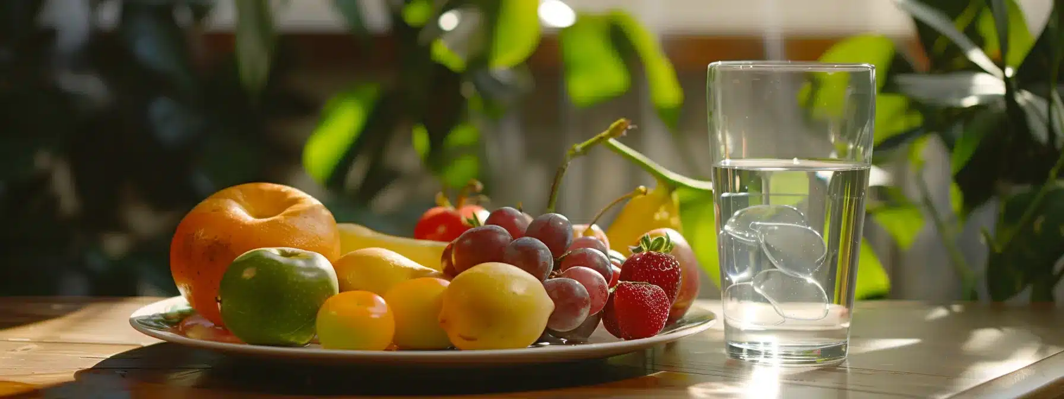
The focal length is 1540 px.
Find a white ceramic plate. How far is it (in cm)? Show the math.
Pixel: (313, 352)
Edges: (130, 322), (709, 327)
Size in pixels = sqrt((709 - 130)^2 + (327 - 322)^2) = 579 px
Physical size: about 25.4 cm
Depth = focal length * physical size / size in pixels = 1540 * 25.4 / 579 = 67.6 cm
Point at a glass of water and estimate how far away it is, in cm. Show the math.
Pixel: (788, 203)
Edges: (787, 363), (792, 63)
Size in pixels = sqrt((792 - 787)^2 + (363 - 63)^2) = 300 px
Physical size: about 13.9 cm
Depth = focal length * physical size / size in pixels = 1540 * 13.9 / 300 = 71.4 cm
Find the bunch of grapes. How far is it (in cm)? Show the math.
Pixel: (545, 262)
Edges: (472, 228), (608, 296)
Size in pixels = sqrt((608 - 472)^2 + (296 - 228)^2) = 152 px
Physical size: about 7.2 cm
Depth = focal length * physical size / size in pixels = 1540 * 7.2 / 152 = 72.9 cm
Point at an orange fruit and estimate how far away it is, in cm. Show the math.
Pixel: (245, 234)
Edges: (170, 268), (322, 204)
Size in pixels = sqrt((322 - 170)^2 + (268 - 204)^2) = 165 px
Physical size: about 8.2 cm
Depth = focal length * physical size / size in pixels = 1540 * 8.2 / 165 = 76.5 cm
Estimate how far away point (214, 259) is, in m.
0.760
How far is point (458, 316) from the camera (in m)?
0.668
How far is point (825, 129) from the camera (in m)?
0.714
